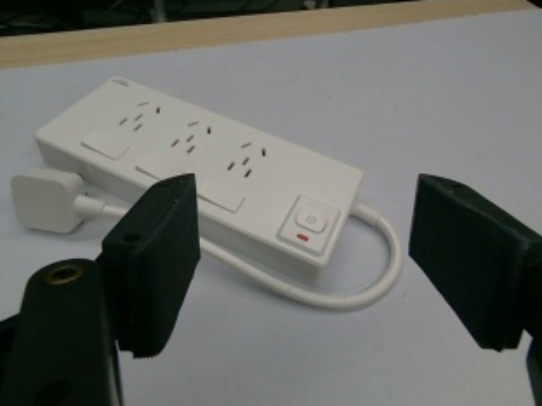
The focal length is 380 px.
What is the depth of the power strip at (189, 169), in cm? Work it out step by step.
Actual span: about 20.8 cm
Edges: (58, 118), (341, 228)
Span in the image = sqrt((341 - 58)^2 + (228 - 118)^2) = 304 px
Distance from the camera = focal length * actual span / span in the image = 380 * 20.8 / 304 = 26.0 cm
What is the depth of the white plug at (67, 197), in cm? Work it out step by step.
Actual span: about 3.6 cm
Edges: (62, 233), (71, 174)
Span in the image = sqrt((71 - 62)^2 + (233 - 174)^2) = 60 px
Distance from the camera = focal length * actual span / span in the image = 380 * 3.6 / 60 = 22.8 cm
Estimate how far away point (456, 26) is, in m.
0.47
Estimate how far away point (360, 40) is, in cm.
42.3
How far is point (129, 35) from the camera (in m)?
0.42
